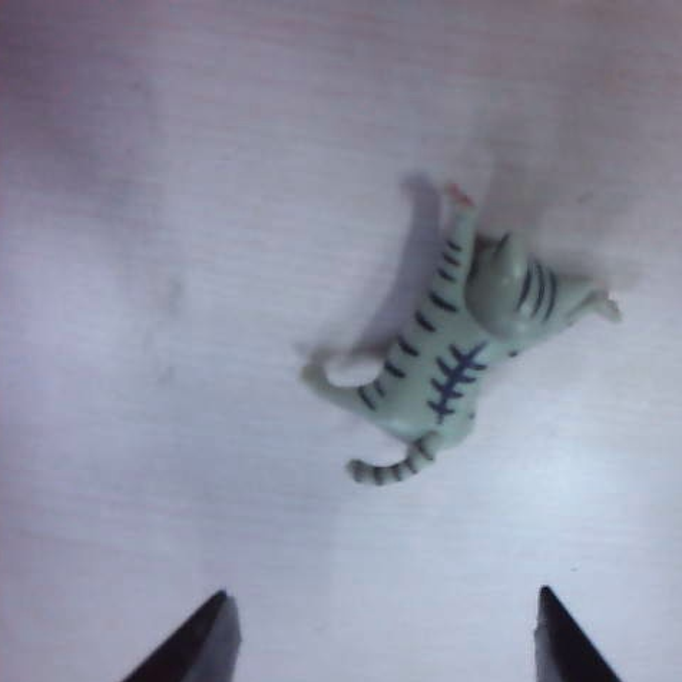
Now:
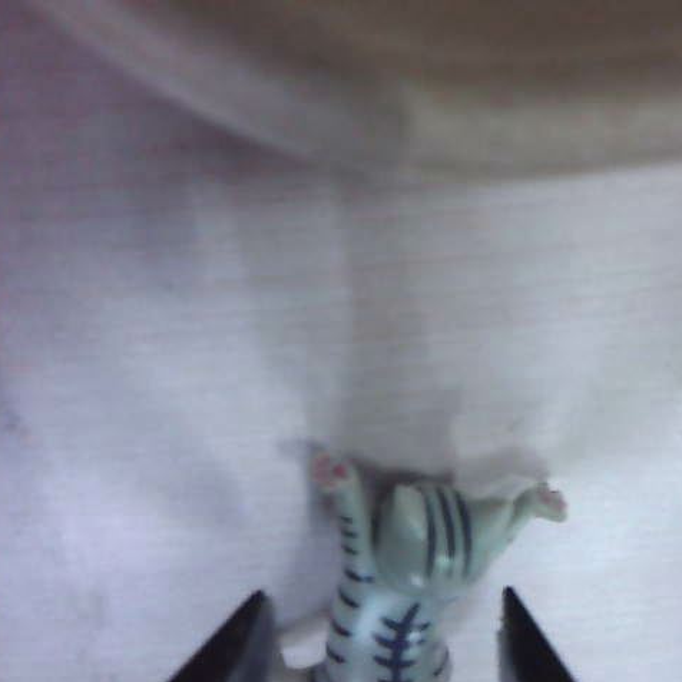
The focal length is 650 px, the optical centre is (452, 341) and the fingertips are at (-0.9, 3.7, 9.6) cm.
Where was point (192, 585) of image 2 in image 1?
[268, 292]
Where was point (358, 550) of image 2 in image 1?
[455, 278]
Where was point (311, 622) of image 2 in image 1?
[363, 356]
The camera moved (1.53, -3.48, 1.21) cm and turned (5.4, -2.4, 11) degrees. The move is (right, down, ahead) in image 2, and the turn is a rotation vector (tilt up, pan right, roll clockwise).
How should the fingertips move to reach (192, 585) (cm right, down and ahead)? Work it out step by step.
Same point in image 1: (268, 292)
Lens distortion: small
With the camera's turn undone = (268, 292) rotated by (-5.4, 2.4, -11) degrees = (297, 386)
Disparity in y = 386 - 585 = -199 px
Pixels from centre = 386 - 341 = 45 px
Depth = (focal length × move down - pixels from centre × move ahead) / disparity = (650 × (-3.48) - 45 × 1.21) / (-199) = (-2262 - 54.45) / (-199) = -2316.45 / (-199) = 11.6 cm
Right of the camera = (x - centre x) × depth / focal length = (192 - 452) × 11.6 / 650 = -4.6 cm
Down from the camera = (y - centre y) × depth / focal length = (585 - 341) × 11.6 / 650 = 4.4 cm
Offset = (right, down, depth) - fingertips = (-4.6, 4.4, 11.6) - (-0.9, 3.7, 9.6) = (-3.7, 0.7, 2.0) cm
Between the fingers? maybe
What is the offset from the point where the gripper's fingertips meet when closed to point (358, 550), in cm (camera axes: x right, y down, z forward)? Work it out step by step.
Same point in image 1: (455, 278)
Lens distortion: small
With the camera's turn undone = (455, 278) rotated by (-5.4, 2.4, -11) degrees = (476, 337)
Disparity in y = 337 - 550 = -213 px
Pixels from centre = 337 - 341 = -4 px
Depth = (focal length × move down - pixels from centre × move ahead) / disparity = (650 × (-3.48) - (-4) × 1.21) / (-213) = (-2262 - (-4.84)) / (-213) = -2257.16 / (-213) = 10.6 cm
Right of the camera = (x - centre x) × depth / focal length = (358 - 452) × 10.6 / 650 = -1.5 cm
Down from the camera = (y - centre y) × depth / focal length = (550 - 341) × 10.6 / 650 = 3.4 cm
Offset = (right, down, depth) - fingertips = (-1.5, 3.4, 10.6) - (-0.9, 3.7, 9.6) = (-0.6, -0.3, 1.0) cm
Between the fingers? maybe
